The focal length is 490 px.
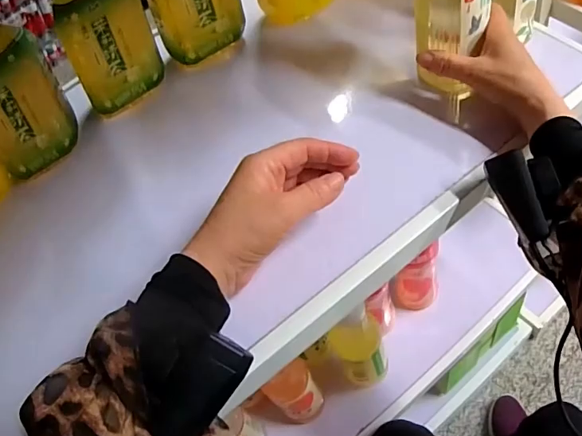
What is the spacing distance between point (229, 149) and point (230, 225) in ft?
0.49

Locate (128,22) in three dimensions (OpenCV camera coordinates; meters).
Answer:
(-0.181, -0.193, 0.463)

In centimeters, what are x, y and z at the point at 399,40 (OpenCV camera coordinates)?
(11.3, -19.8, 51.1)

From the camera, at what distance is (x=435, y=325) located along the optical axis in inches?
26.89

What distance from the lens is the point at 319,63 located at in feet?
1.68

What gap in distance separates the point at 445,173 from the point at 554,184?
9.4cm

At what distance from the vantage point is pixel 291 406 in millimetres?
587

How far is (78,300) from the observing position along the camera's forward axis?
0.41 metres

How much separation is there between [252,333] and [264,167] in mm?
113

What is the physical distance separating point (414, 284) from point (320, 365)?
0.17 metres

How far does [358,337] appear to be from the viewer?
0.56m

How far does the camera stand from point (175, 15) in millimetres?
488

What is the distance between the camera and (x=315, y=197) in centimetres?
33.9

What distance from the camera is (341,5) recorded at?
57.6 cm

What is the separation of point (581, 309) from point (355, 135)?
24.1cm

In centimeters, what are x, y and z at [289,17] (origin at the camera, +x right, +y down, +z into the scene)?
(-1.3, -24.0, 56.4)

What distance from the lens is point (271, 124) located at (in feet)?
1.51
